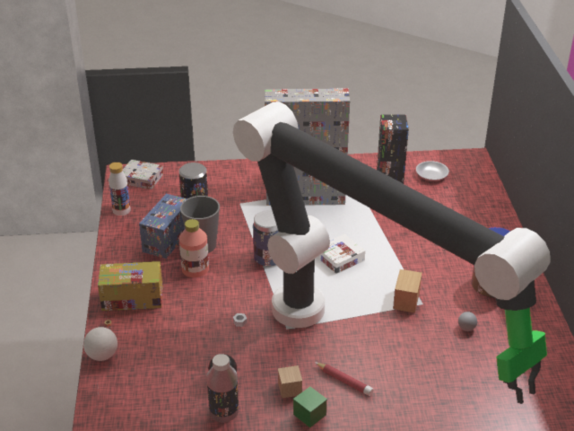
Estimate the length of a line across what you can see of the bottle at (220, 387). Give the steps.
Actual span ≈ 5.4 cm
Opposite edges: (207, 389), (237, 386)
Span in pixels = √((237 - 207)² + (389 - 386)²) = 30 px
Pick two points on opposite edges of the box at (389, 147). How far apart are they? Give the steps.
Actual span ≈ 6.7 cm
Opposite edges: (379, 147), (406, 149)
Span in pixels = √((406 - 379)² + (149 - 147)²) = 27 px
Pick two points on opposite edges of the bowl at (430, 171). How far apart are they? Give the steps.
Actual span ≈ 8.0 cm
Opposite edges: (416, 171), (447, 171)
Span in pixels = 447 - 416 = 31 px
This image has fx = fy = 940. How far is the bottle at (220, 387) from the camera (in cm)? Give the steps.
Depth = focal length × actual span / span in pixels = 940 × 5.4 / 30 = 169.2 cm
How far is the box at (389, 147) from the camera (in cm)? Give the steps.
Depth = focal length × actual span / span in pixels = 940 × 6.7 / 27 = 233.3 cm
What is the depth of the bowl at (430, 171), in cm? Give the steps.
Depth = focal length × actual span / span in pixels = 940 × 8.0 / 31 = 242.6 cm
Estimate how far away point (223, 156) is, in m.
4.060
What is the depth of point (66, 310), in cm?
328.1
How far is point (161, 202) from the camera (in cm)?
217.7
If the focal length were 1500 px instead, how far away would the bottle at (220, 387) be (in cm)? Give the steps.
Depth = focal length × actual span / span in pixels = 1500 × 5.4 / 30 = 270.0 cm
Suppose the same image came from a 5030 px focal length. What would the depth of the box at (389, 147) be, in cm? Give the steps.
Depth = focal length × actual span / span in pixels = 5030 × 6.7 / 27 = 1248.2 cm
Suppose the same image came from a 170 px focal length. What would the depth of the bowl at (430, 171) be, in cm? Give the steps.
Depth = focal length × actual span / span in pixels = 170 × 8.0 / 31 = 43.9 cm
